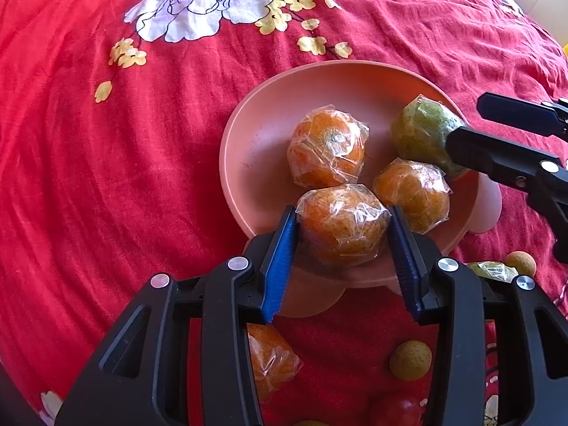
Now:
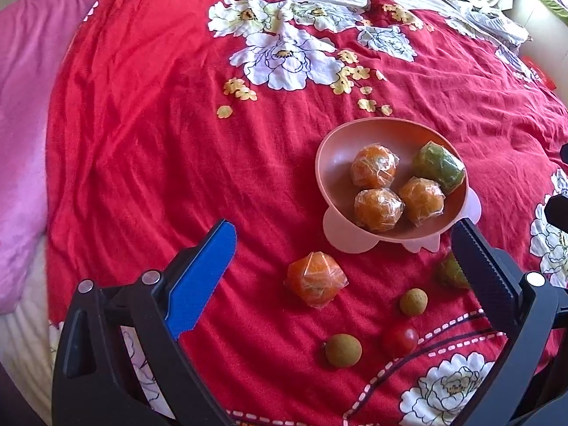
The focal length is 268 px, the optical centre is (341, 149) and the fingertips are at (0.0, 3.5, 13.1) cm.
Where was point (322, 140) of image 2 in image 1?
[235, 109]
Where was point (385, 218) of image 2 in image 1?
[343, 244]
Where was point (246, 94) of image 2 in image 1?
[132, 57]
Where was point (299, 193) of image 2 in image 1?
[203, 213]
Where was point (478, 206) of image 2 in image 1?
[497, 192]
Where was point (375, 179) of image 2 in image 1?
[328, 174]
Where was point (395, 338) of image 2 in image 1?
[387, 413]
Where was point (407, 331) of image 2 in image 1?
[403, 402]
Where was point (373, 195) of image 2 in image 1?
[323, 200]
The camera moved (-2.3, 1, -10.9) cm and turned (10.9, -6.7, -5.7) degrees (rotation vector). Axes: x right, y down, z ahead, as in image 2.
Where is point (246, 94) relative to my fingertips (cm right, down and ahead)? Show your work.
Match in image 1: (132, 57)
Lens distortion: too large to triangulate
Estimated depth ≈ 27.6 cm
Right of the camera ≈ -10.4 cm
Down from the camera ≈ -6.1 cm
Offset = (right, down, depth) - fingertips = (-10.4, -6.1, 27.6) - (0.0, 3.5, 13.1) = (-10.4, -9.6, 14.5) cm
Is that point where the fingertips would close? no
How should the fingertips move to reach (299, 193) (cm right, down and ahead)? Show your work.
Match in image 1: (203, 213)
Lens distortion: too large to triangulate
Estimated depth ≈ 22.6 cm
Right of the camera = (x - centre x) * depth / focal length = (299 - 341) * 22.6 / 268 = -3.5 cm
Down from the camera = (y - centre y) * depth / focal length = (193 - 149) * 22.6 / 268 = 3.7 cm
Offset = (right, down, depth) - fingertips = (-3.5, 3.7, 22.6) - (0.0, 3.5, 13.1) = (-3.5, 0.2, 9.5) cm
Is that point where the fingertips would close? no
